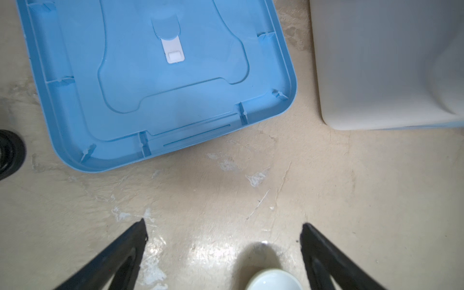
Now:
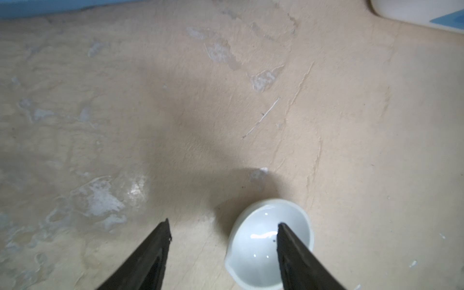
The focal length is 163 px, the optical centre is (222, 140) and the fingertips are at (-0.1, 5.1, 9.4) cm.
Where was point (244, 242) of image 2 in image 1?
out of view
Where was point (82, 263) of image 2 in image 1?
out of view
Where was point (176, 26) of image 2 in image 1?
[201, 154]
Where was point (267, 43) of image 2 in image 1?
[257, 154]
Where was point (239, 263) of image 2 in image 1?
out of view
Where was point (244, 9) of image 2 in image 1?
[241, 137]
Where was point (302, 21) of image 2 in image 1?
[279, 138]
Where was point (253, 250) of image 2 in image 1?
out of view
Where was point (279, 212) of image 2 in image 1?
[278, 280]
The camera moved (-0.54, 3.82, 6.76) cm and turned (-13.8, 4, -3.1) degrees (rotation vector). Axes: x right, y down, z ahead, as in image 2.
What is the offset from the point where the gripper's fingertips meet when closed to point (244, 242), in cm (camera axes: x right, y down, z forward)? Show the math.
Match in image 1: out of view, so can't triangulate
Depth ≈ 11.5 cm
Right of the camera ≈ 1.5 cm
Down from the camera ≈ 6.8 cm
From the fingertips = (right, down, depth) − fingertips = (1.5, 6.8, 11.5) − (-0.1, 5.1, 9.4) = (1.6, 1.7, 2.1) cm
Is that point where the fingertips would close? no
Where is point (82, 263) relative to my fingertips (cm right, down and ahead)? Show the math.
Match in image 1: out of view, so can't triangulate
Depth ≈ 10.8 cm
Right of the camera ≈ -9.3 cm
Down from the camera ≈ 7.7 cm
From the fingertips = (right, down, depth) − fingertips = (-9.3, 7.7, 10.8) − (-0.1, 5.1, 9.4) = (-9.2, 2.6, 1.4) cm
Is that point where the fingertips would close? no
